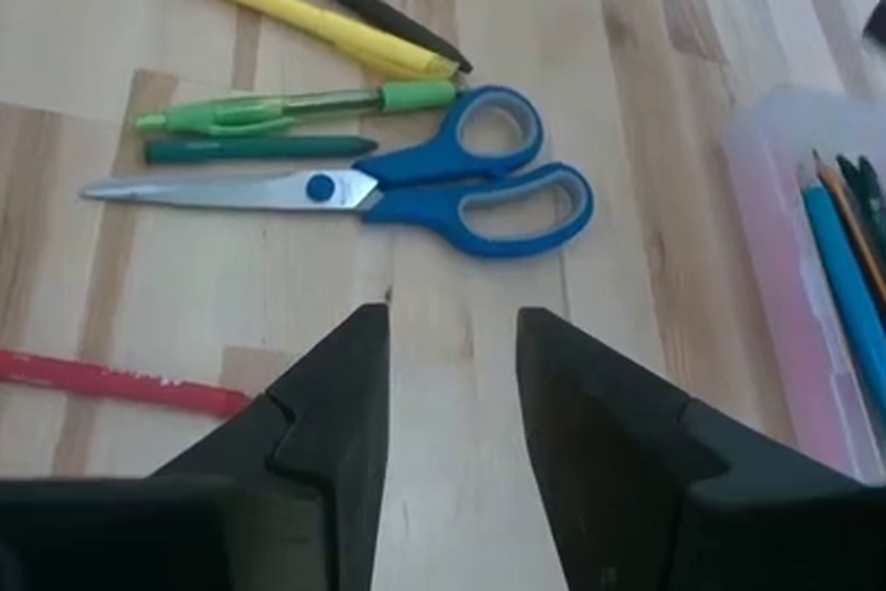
[INFO] distance from fingertips to the darker green pen at (256, 148): 17cm
[INFO] the yellow marker at (382, 51) offset above or below gripper aim (wrist camera): up 1cm
[INFO] the yellow marker at (382, 51) depth estimate: 30cm
